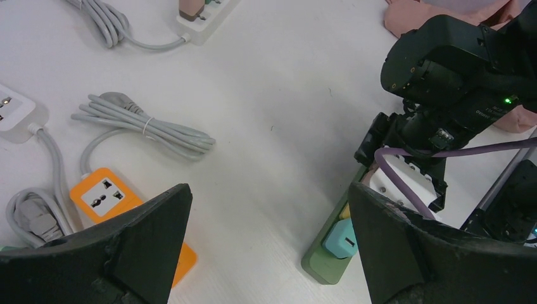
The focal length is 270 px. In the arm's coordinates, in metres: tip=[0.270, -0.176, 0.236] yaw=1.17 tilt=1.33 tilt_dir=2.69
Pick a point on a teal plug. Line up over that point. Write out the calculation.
Teal plug: pixel (340, 244)
Spot straight below the gripper: (237, 242)
Error right in the image ≈ 0.108 m
Error up in the image ≈ -0.010 m
Image right, in the arm's axes = (cos(yaw), sin(yaw)) = (cos(1.17), sin(1.17)) = (0.390, 0.921)
Image up, in the arm's axes = (-sin(yaw), cos(yaw)) = (-0.921, 0.390)
Move = error right · image right + error up · image up = 0.108 · (0.390, 0.921) + (-0.010) · (-0.921, 0.390) = (0.051, 0.096) m
Goal = tip + move = (0.270, -0.176) + (0.051, 0.096) = (0.321, -0.080) m
Distance to move = √(0.051² + 0.096²) = 0.109 m
Lined up to begin with (within 0.02 m)? 0.109 ≥ 0.02, so no
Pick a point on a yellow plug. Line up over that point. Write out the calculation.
Yellow plug: pixel (103, 196)
Spot straight below the gripper: (237, 242)
Error right in the image ≈ -0.156 m
Error up in the image ≈ 0.042 m
Image right, in the arm's axes = (cos(yaw), sin(yaw)) = (cos(1.17), sin(1.17)) = (0.390, 0.921)
Image up, in the arm's axes = (-sin(yaw), cos(yaw)) = (-0.921, 0.390)
Move = error right · image right + error up · image up = -0.156 · (0.390, 0.921) + 0.042 · (-0.921, 0.390) = (-0.100, -0.127) m
Goal = tip + move = (0.270, -0.176) + (-0.100, -0.127) = (0.170, -0.303) m
Distance to move = √((-0.100)² + (-0.127)²) = 0.162 m
Lined up to begin with (within 0.02 m)? 0.162 ≥ 0.02, so no
